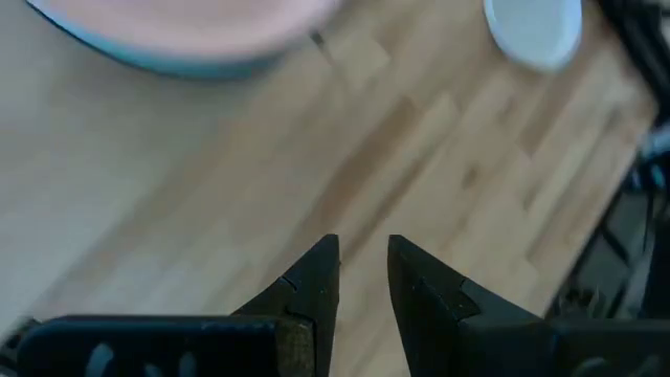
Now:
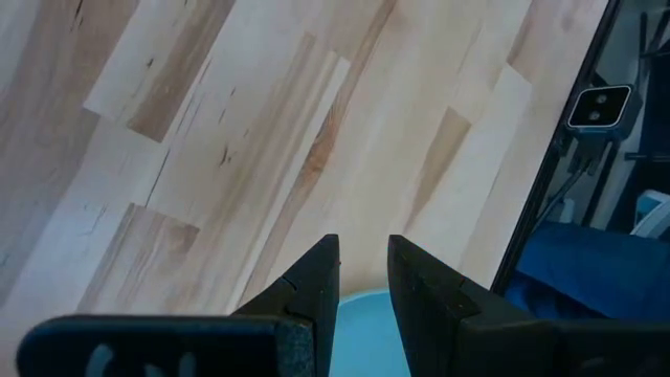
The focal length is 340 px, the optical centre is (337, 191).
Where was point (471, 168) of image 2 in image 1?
hidden
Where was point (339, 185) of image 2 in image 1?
hidden
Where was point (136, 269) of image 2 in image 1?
hidden
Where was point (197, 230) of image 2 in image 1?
[343, 326]
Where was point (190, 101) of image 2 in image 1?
[359, 258]
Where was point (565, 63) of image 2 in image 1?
[563, 263]
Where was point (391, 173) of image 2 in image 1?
hidden
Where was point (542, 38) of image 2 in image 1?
[549, 246]
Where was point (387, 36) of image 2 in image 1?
[460, 236]
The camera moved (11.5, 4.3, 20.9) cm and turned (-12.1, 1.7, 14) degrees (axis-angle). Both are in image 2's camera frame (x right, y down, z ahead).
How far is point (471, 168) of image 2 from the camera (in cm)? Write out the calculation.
Match in image 1: hidden, so can't triangulate
Depth ≈ 31.0 cm
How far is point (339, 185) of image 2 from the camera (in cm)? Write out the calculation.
Match in image 1: hidden, so can't triangulate
Depth ≈ 25.9 cm
